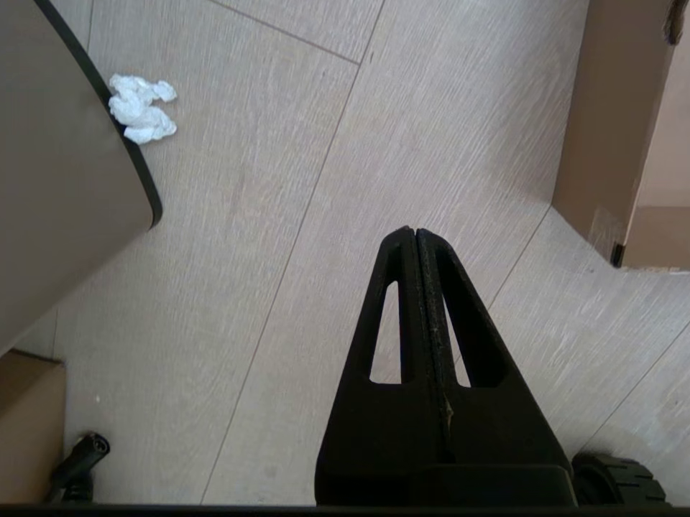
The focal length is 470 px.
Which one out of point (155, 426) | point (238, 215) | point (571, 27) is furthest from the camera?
point (155, 426)

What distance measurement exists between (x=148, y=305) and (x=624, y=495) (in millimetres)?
532

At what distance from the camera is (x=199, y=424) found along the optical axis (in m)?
0.554

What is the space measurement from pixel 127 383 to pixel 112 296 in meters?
0.113

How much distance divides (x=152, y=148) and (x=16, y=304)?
0.617 ft

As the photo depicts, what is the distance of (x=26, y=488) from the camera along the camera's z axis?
514 millimetres

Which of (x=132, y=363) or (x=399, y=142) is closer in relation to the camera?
(x=399, y=142)

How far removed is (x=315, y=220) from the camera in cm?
43.4

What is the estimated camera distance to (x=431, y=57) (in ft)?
1.203

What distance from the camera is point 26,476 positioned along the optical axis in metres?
0.507

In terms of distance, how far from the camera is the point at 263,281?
465mm

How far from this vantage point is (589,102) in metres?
0.339

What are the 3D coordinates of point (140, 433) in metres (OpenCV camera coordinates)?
(-0.242, 0.208, 0.565)

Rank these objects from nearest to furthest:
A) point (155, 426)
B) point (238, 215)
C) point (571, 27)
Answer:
point (571, 27) < point (238, 215) < point (155, 426)

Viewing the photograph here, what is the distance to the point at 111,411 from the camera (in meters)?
0.553

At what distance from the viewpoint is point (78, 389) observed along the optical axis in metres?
0.542

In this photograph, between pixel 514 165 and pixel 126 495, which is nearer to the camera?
pixel 514 165

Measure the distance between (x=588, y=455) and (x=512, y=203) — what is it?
0.331m

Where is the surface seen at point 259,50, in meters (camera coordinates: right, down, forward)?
(-0.067, -0.164, 0.374)

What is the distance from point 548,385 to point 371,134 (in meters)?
0.333

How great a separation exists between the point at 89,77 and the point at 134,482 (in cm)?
48.8

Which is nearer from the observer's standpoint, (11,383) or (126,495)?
(11,383)

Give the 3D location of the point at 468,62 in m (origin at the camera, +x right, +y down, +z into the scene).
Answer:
(0.098, -0.155, 0.366)
